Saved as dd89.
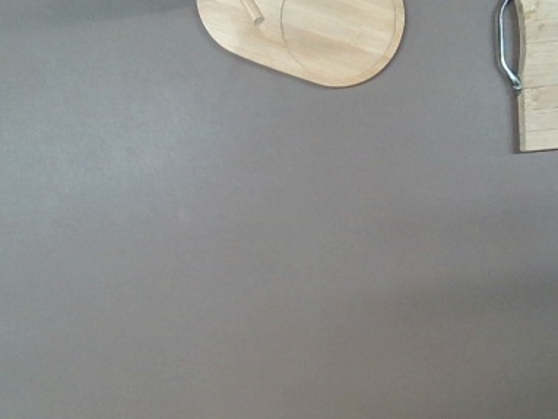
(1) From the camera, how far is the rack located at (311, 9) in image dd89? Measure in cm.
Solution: Around 60.3 centimetres
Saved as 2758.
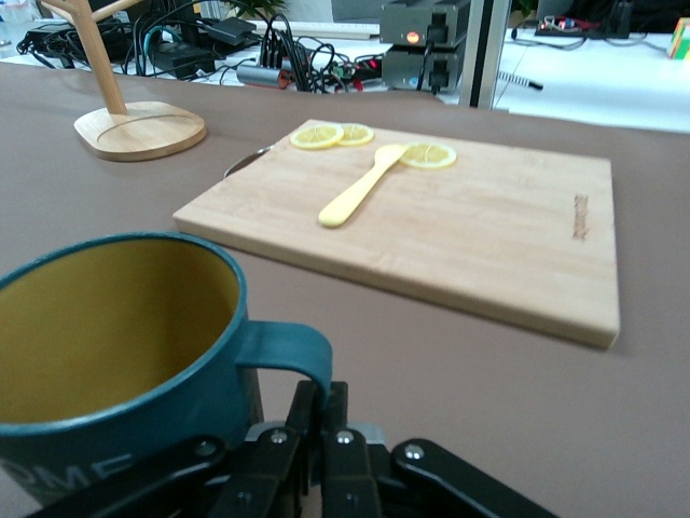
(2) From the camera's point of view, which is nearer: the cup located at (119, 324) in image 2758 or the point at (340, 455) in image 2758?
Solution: The point at (340, 455) in image 2758
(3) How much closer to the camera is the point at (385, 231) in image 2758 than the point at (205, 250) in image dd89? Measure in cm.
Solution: 31.8 centimetres
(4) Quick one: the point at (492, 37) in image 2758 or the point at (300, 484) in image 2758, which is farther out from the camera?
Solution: The point at (492, 37) in image 2758
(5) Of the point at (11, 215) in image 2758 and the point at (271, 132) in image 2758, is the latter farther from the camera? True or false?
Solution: True
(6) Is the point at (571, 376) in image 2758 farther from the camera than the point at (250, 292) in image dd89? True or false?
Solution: False
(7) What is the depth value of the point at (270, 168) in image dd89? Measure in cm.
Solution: Around 62.5 centimetres
